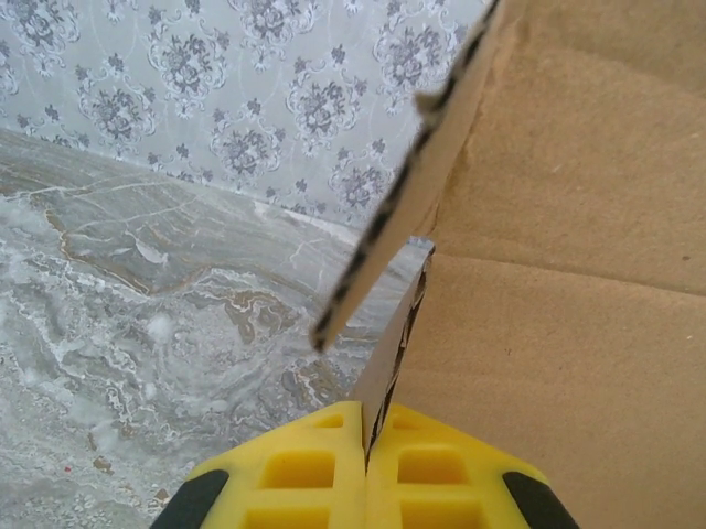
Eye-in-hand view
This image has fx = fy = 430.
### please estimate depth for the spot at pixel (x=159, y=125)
0.392 m

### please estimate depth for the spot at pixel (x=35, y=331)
0.256 m

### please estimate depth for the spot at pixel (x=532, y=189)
0.084 m

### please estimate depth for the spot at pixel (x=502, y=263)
0.093 m

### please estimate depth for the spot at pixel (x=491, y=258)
0.092 m

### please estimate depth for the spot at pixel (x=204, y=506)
0.055 m

